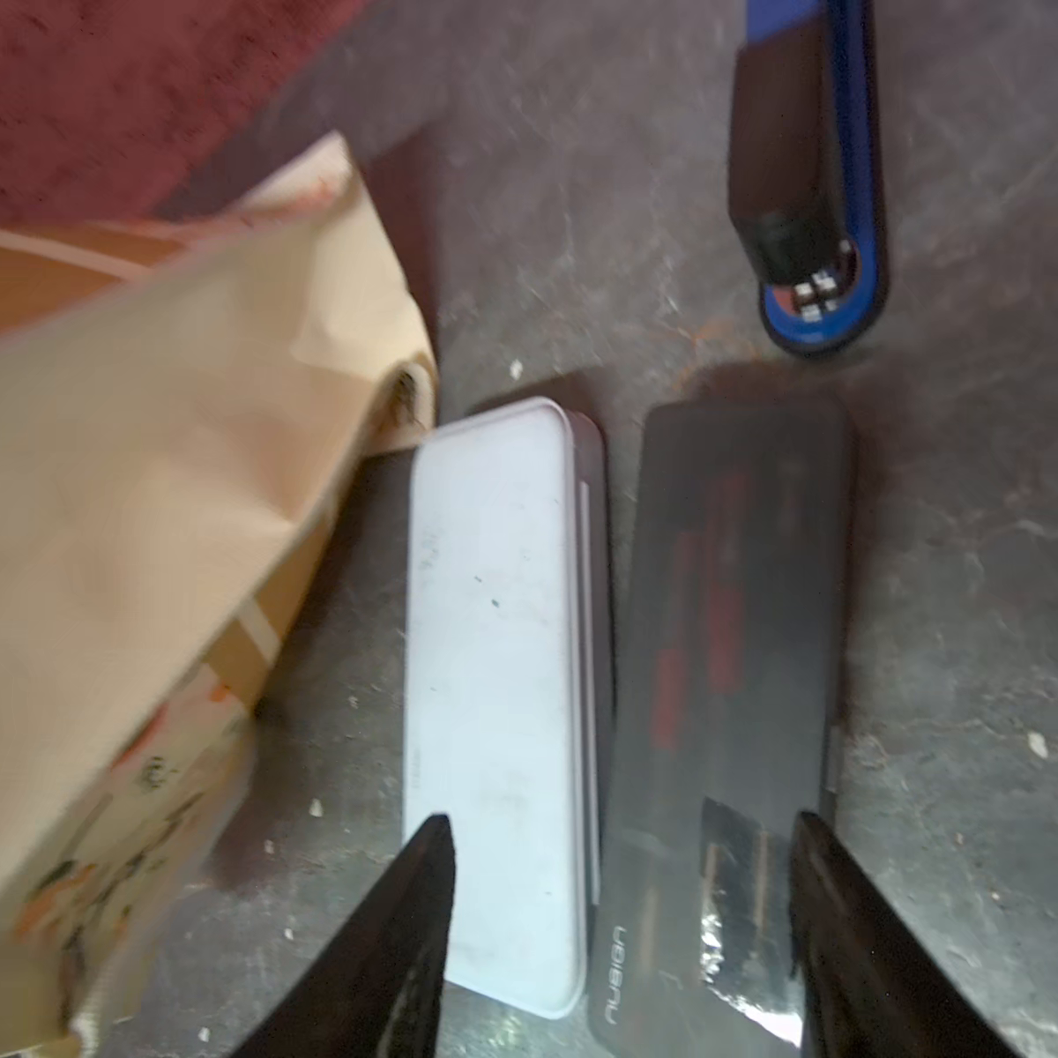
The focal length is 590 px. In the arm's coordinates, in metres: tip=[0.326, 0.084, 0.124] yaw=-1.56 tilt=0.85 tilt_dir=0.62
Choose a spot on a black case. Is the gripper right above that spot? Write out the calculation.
Black case: pixel (737, 641)
Where the gripper would land: (786, 764)
Offset right in the picture ≈ -0.014 m
Offset up in the picture ≈ 0.032 m
Picture right, in the arm's axes = (cos(yaw), sin(yaw)) = (cos(-1.56), sin(-1.56)) = (0.011, -1.000)
Picture up, in the arm's axes = (-sin(yaw), cos(yaw)) = (1.000, 0.011)
Move = offset right × picture right + offset up × picture up = -0.014 × (0.011, -1.000) + 0.032 × (1.000, 0.011) = (0.032, 0.014) m
New position = tip + move = (0.326, 0.084) + (0.032, 0.014) = (0.358, 0.098) m
Length of the move = √(0.032² + 0.014²) = 0.035 m
Lined up (within 0.02 m)? 0.035 ≥ 0.02, so no
